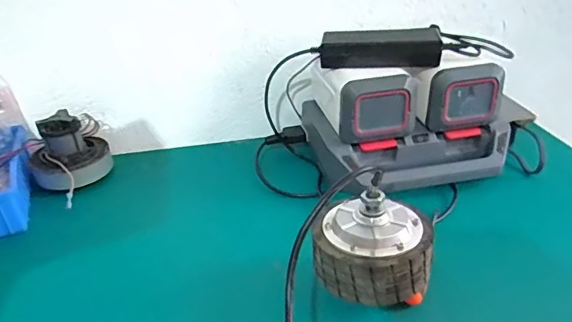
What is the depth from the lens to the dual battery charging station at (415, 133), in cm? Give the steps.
Opposite edges: (302, 126), (510, 125)
Actual size across the line of sight ≈ 32.7 cm
Size in the image = √((510 − 302)² + (126 − 125)²) = 208 px
Focal length ≈ 470 px
Distance from the camera = focal length × actual size ÷ size in the image = 470 × 32.7 ÷ 208 = 73.9 cm
